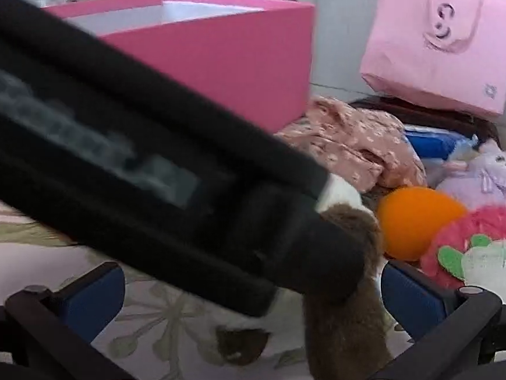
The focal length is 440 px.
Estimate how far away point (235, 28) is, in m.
0.29
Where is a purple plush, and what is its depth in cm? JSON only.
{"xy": [495, 175], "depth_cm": 23.9}
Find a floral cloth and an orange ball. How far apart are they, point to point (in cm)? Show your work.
Floral cloth: pixel (363, 146), depth ≈ 21.7 cm
Orange ball: pixel (411, 214), depth ≈ 20.8 cm
Gap across the image ≈ 4.2 cm
Depth gap = 21.7 - 20.8 = 0.9 cm
Distance = sqrt(gap across the image^2 + depth gap^2) = sqrt(4.2^2 + 0.9^2) = 4.3 cm
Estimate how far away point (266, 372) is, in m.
0.15
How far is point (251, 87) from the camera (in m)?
0.32
